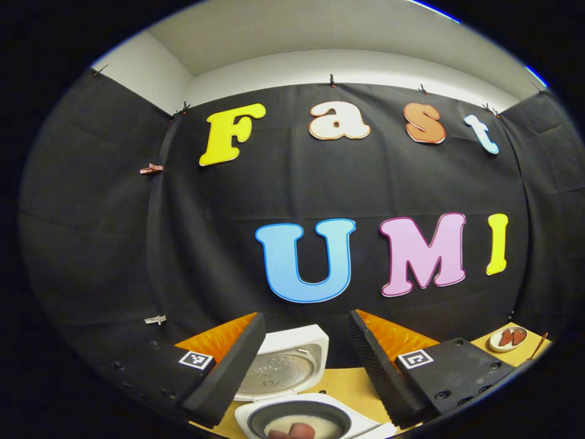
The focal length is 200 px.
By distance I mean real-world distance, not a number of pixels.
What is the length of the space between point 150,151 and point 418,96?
1.33 metres

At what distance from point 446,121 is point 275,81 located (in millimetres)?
882

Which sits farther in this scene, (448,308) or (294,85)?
(294,85)

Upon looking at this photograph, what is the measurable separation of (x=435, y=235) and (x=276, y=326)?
67.1 centimetres

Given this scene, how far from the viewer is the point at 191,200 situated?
71.8 cm

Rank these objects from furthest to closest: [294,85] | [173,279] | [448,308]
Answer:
[294,85], [173,279], [448,308]

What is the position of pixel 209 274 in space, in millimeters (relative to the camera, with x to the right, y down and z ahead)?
(-308, 229, 649)

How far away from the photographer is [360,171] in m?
0.63

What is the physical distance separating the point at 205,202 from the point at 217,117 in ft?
1.58

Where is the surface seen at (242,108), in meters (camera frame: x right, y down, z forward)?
(-0.244, -0.591, 0.762)

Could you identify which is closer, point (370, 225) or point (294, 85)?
point (370, 225)

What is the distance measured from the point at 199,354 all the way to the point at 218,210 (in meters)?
0.68

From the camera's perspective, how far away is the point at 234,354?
76 millimetres

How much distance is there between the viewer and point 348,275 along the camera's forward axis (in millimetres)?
591

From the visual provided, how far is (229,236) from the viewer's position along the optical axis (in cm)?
67.7

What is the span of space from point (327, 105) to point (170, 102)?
954 millimetres

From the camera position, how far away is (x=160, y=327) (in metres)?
0.57

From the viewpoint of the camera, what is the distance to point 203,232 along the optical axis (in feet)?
2.26

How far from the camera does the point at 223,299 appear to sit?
63.2cm

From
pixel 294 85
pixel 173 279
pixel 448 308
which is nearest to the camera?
pixel 448 308

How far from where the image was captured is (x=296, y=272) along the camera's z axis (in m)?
0.62

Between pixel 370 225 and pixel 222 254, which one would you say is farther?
pixel 222 254

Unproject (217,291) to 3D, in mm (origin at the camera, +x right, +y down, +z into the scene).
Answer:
(-279, 297, 638)
